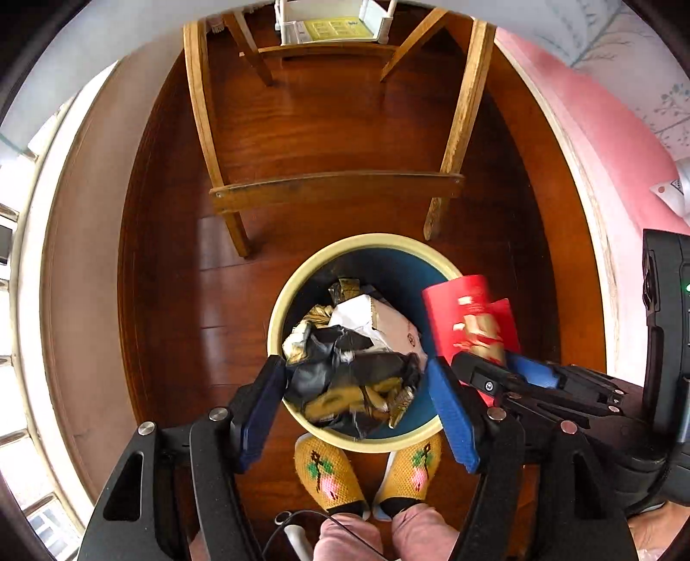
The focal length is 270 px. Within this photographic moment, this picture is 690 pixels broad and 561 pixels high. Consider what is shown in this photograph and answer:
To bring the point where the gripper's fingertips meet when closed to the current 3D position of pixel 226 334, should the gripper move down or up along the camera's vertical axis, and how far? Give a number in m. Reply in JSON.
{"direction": "down", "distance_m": 0.043}

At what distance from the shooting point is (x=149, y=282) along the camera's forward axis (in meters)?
0.462

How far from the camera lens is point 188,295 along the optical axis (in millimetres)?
481

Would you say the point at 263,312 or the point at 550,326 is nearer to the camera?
the point at 263,312

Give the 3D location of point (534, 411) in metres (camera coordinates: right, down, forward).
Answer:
(0.065, 0.042, 0.074)

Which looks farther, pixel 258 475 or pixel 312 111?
pixel 312 111

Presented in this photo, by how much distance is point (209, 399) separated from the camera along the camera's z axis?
1.551 ft

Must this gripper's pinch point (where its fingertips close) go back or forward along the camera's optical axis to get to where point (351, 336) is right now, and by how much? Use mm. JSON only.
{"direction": "back", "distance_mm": 26}

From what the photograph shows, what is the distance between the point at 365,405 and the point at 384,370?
0.64 inches

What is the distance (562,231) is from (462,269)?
0.800 feet

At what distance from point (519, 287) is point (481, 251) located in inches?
5.49

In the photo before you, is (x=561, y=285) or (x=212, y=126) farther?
(x=561, y=285)

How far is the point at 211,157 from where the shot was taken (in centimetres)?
30.0

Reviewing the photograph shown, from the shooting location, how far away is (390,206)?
550mm

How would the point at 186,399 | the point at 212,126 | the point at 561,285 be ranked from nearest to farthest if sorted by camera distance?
the point at 212,126 → the point at 561,285 → the point at 186,399

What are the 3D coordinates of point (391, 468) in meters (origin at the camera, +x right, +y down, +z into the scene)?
(0.069, 0.345, 0.448)

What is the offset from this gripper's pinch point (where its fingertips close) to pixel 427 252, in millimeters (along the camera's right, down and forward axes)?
(78, -83, 150)

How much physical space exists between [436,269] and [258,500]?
0.619 metres

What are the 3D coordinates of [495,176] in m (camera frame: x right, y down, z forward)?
(0.377, -0.327, 0.598)

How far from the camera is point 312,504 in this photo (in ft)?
1.533

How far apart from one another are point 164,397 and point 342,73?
0.979m

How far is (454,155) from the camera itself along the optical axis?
369 mm

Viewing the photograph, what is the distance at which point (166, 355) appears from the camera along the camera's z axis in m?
0.459

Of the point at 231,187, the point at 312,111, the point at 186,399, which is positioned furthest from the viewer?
the point at 312,111

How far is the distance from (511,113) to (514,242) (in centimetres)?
32.6

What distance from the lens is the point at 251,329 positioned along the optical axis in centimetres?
49.8

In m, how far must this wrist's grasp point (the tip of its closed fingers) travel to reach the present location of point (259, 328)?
0.418
